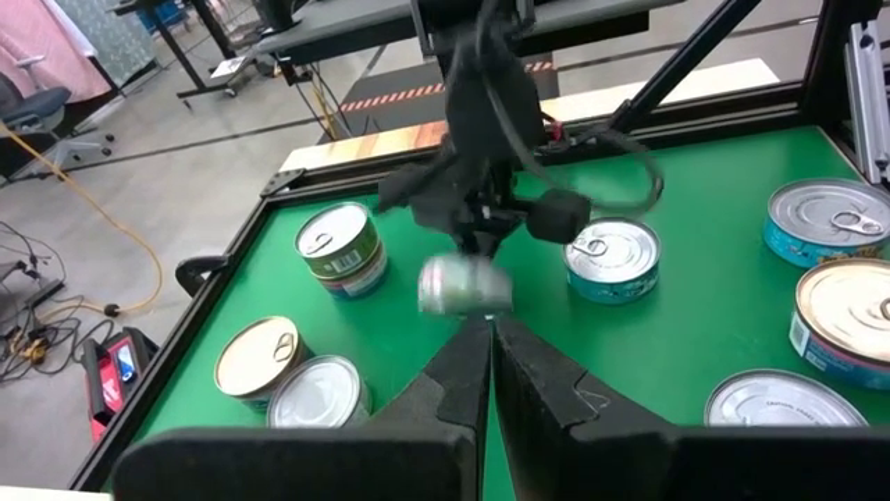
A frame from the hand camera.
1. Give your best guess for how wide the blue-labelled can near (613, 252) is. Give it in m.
0.078
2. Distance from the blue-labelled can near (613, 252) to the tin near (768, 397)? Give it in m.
0.162
